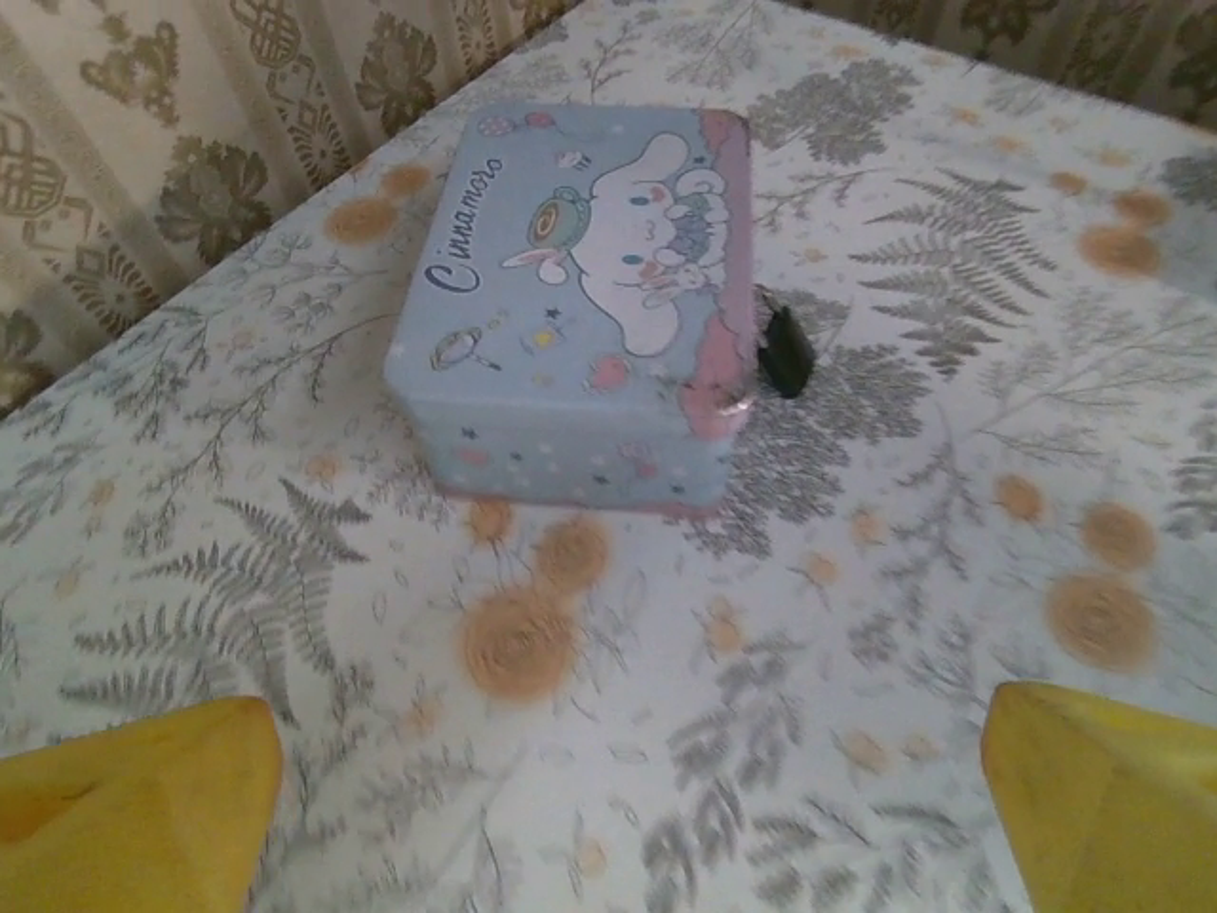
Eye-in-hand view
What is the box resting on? It is on a white surface with a print of grey ferns and orange flowers.
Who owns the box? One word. Unknown
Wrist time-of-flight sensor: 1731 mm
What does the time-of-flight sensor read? The time-of-flight sensor reads 1731 mm.
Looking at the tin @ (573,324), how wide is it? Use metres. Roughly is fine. 0.13 m
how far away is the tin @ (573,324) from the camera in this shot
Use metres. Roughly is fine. 0.27 m
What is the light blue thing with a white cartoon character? A Cinnamoroll-themed box
